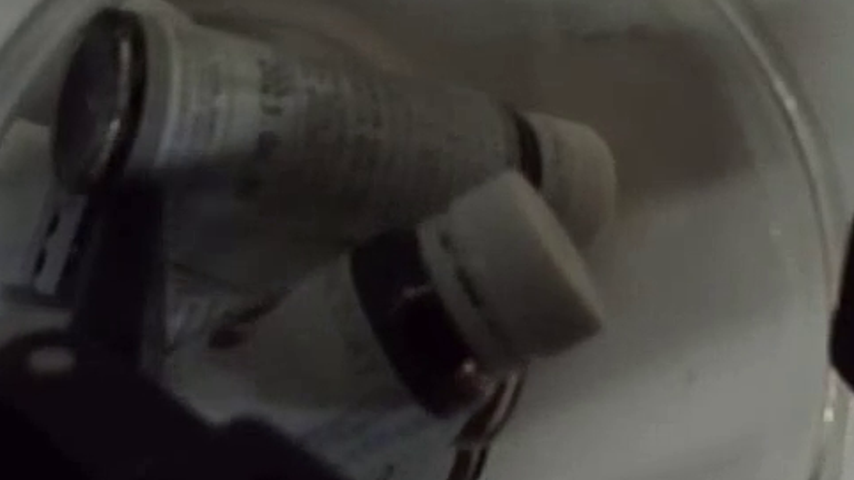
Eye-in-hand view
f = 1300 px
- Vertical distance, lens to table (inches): 8
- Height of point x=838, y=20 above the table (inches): 0
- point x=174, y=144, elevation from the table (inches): 2
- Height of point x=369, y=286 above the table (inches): 2
